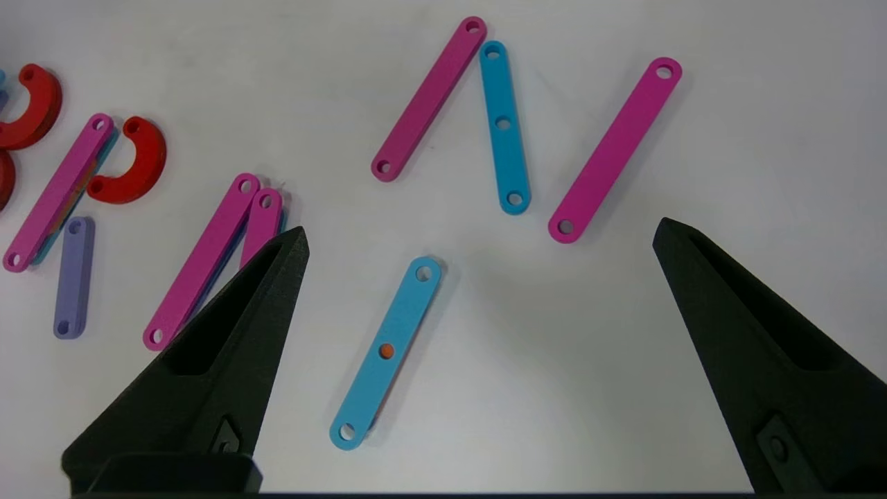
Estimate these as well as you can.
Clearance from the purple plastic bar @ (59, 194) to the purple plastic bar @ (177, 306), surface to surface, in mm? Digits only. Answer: 112
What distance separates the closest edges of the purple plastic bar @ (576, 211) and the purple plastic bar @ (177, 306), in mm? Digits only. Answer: 189
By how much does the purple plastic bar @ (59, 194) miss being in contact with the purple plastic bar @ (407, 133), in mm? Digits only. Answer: 204
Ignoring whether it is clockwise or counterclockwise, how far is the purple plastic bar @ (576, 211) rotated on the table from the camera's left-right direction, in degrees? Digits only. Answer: 56
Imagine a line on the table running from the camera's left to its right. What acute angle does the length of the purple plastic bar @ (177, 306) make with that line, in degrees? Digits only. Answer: 62
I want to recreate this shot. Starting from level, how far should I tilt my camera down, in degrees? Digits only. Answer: 75
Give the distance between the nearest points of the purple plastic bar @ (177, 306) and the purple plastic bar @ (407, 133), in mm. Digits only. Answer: 77
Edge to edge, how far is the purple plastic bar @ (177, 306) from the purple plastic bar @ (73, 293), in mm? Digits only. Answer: 54
